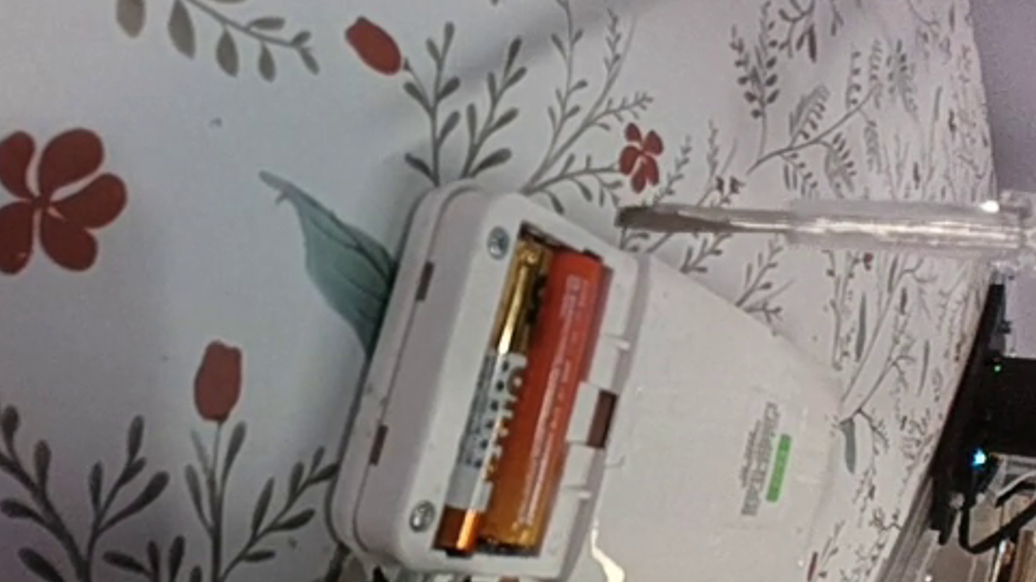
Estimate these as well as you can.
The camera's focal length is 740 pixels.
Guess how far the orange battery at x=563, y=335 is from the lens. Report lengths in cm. Close to 10.0 cm.
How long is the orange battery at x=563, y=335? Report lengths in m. About 0.043 m, I think.
